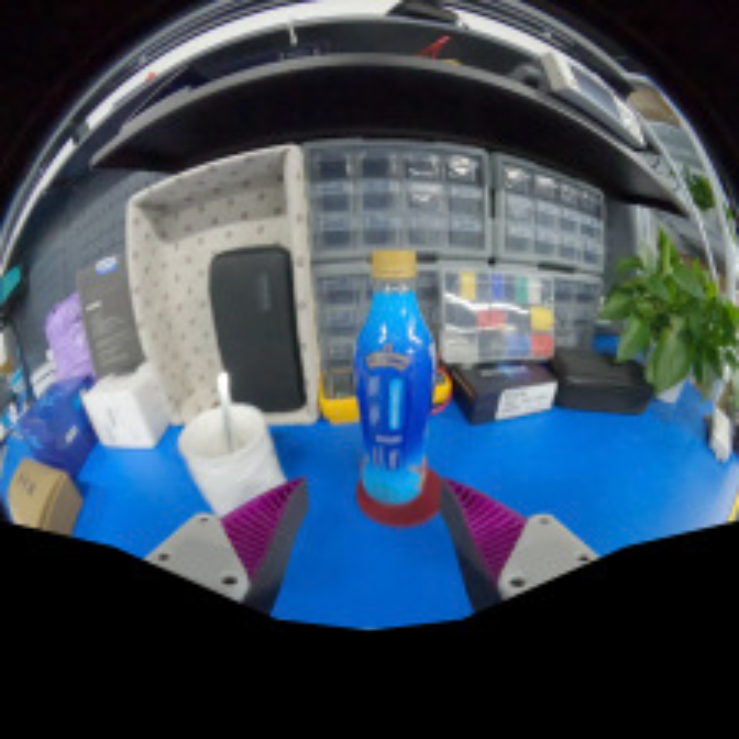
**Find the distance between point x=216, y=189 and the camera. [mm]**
296 mm.

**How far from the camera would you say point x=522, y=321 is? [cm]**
38.6 cm.

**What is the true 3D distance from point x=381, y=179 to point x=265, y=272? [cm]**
20.9 cm.

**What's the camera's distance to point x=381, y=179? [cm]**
33.9 cm.

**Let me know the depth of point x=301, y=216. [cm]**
27.5 cm.

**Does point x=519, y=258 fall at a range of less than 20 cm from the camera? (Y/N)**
N.

